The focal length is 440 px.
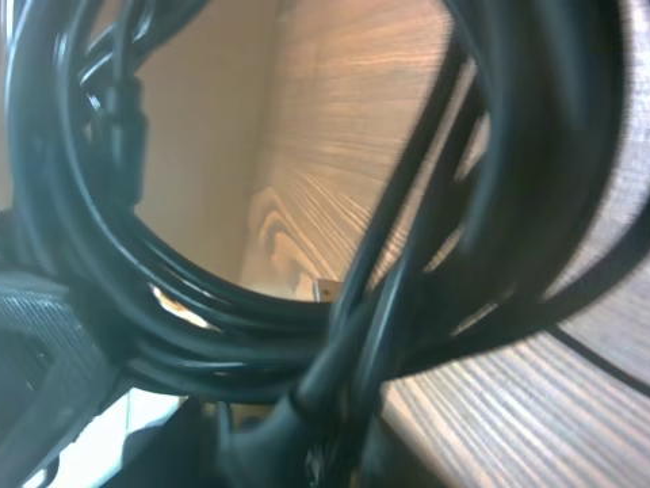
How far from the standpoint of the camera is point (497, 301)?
0.077 m

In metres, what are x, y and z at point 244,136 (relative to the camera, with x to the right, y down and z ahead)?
(-0.147, -0.194, 0.781)

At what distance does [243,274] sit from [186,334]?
781 mm

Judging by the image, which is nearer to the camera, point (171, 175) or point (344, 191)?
point (344, 191)

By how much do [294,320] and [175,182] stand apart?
72.4 cm

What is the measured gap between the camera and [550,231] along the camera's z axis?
72 mm

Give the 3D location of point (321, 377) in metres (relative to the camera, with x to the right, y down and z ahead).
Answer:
(-0.001, 0.023, 0.077)

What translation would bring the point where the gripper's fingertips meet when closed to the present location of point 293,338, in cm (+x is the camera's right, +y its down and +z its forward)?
(0.3, -1.6, -0.8)

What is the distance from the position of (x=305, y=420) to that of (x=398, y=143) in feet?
1.022

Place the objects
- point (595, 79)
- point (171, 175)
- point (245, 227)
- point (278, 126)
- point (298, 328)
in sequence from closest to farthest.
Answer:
point (595, 79)
point (298, 328)
point (278, 126)
point (171, 175)
point (245, 227)

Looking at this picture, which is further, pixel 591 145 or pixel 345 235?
pixel 345 235

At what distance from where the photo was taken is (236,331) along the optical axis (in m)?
0.087

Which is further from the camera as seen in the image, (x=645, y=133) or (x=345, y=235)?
(x=345, y=235)

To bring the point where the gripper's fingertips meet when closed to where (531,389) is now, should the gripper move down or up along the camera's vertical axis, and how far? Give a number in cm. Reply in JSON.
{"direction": "down", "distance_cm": 3.8}

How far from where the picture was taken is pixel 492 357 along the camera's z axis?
25.5 centimetres

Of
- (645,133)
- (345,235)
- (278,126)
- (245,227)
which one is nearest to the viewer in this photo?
(645,133)

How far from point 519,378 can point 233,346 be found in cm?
19.8

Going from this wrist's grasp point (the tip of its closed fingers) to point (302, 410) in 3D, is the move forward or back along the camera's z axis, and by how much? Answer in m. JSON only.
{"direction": "back", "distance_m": 0.018}

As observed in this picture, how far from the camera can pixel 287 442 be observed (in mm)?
76

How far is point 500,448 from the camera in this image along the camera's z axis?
0.244 meters

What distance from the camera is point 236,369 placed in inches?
3.35

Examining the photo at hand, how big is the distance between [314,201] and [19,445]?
441 millimetres

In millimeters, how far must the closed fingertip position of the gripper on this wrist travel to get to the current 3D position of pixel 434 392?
228

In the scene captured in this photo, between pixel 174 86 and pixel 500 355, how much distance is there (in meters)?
0.660

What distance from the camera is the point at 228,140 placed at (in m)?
0.771

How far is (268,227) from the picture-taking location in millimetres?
705

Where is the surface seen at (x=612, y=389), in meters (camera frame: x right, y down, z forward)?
(0.118, 0.060, 0.193)
